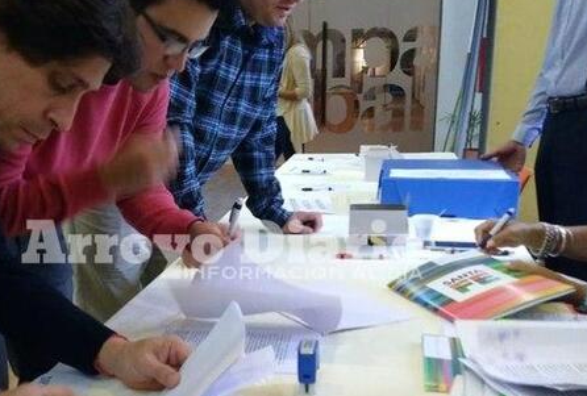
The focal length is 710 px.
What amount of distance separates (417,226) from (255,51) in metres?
0.62

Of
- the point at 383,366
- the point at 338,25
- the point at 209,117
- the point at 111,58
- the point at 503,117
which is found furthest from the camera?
the point at 338,25

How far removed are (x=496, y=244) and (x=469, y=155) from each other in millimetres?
2056

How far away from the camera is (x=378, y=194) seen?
2286 millimetres

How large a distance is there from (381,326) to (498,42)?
136 inches

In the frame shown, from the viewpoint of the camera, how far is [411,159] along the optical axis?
254cm

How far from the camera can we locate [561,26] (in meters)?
2.44

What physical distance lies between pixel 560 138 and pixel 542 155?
9 centimetres

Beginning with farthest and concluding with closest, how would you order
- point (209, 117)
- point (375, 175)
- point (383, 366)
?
point (375, 175) → point (209, 117) → point (383, 366)

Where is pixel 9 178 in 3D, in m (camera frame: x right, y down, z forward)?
(-0.53, -0.04, 1.28)

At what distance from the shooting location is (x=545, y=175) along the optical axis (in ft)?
7.67

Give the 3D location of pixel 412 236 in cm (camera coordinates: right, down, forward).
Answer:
(30, 10, 182)

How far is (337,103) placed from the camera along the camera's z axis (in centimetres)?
640

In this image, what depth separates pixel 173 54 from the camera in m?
1.25

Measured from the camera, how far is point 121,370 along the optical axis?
0.91m

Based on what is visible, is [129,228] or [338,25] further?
[338,25]

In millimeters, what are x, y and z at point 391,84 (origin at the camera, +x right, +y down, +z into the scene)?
(841, -976, 6351)

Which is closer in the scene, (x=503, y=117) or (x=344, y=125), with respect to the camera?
(x=503, y=117)

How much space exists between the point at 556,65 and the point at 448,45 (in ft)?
12.6

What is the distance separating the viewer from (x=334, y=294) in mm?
1328

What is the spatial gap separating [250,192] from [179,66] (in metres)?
0.77

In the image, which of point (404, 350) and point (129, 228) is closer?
point (404, 350)

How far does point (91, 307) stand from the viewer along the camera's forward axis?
2.03 metres
